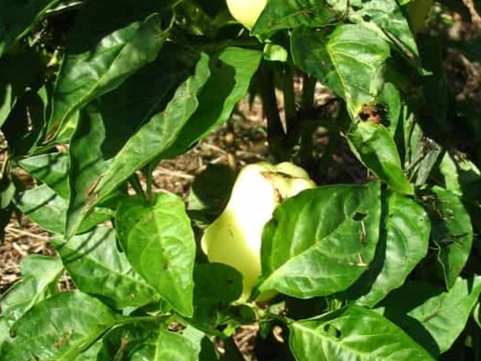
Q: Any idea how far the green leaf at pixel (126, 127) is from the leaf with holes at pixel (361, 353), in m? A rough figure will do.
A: 0.17 m
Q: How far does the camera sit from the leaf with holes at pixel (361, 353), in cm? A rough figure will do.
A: 74 cm
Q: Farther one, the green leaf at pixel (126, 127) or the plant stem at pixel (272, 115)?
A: The plant stem
